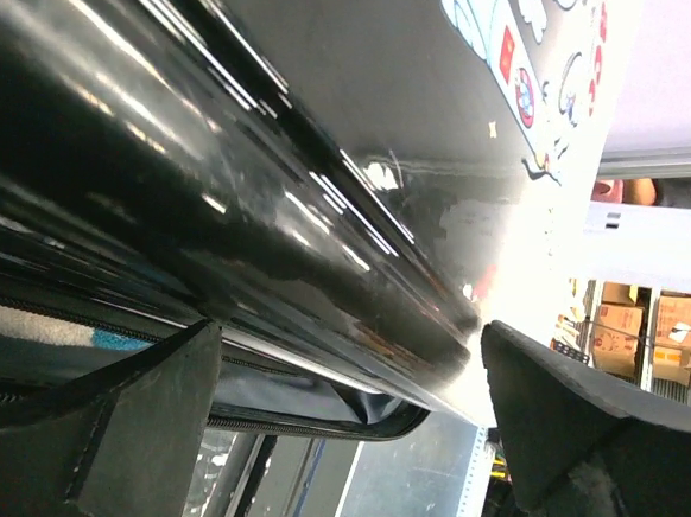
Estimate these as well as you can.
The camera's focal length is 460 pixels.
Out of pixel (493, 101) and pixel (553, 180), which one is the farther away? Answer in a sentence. Depth comparison of pixel (493, 101) and pixel (553, 180): the farther is pixel (553, 180).
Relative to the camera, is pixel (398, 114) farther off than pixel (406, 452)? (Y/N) N.
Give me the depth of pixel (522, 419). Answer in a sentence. From the viewpoint of this photo, pixel (522, 419) is 11.0cm away.
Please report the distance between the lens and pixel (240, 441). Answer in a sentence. Pixel (240, 441) sits 35.3cm from the camera.
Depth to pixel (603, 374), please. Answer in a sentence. The image puts pixel (603, 374) at a depth of 9.4cm.
